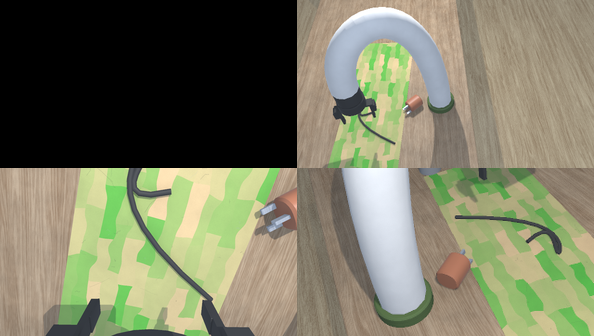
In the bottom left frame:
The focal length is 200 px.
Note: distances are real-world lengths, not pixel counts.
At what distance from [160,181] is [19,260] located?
0.668 feet

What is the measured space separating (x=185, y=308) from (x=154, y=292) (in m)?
0.049

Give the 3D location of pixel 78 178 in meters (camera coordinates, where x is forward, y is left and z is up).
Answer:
(0.223, 0.079, 0.084)

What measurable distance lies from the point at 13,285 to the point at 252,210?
318 mm

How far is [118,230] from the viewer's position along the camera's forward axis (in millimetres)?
239

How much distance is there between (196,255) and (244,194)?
8.8cm

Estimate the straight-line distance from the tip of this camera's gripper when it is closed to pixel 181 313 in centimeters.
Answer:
13.0

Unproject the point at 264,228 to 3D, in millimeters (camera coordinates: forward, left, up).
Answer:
(235, -139, 28)

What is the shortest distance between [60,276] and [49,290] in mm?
28

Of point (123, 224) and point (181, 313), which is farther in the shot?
point (181, 313)

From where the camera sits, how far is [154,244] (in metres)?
0.237

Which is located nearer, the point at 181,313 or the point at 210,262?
the point at 210,262

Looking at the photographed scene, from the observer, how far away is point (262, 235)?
23.8 centimetres

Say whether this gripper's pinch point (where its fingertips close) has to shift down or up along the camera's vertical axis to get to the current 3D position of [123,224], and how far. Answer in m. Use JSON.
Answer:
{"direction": "up", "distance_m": 0.077}

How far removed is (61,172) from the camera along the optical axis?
0.222 metres

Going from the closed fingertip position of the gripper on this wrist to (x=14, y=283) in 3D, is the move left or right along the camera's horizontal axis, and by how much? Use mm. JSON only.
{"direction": "left", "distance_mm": 181}

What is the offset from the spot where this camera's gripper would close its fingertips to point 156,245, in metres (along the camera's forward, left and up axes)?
(0.081, -0.008, 0.051)

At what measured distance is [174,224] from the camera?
23.5 cm

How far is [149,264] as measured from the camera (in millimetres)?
251

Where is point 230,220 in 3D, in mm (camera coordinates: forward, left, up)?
(233, -97, 37)

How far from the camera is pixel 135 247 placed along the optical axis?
0.245 m

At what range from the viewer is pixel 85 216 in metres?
0.235

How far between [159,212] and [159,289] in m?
0.102

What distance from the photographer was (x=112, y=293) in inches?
10.39
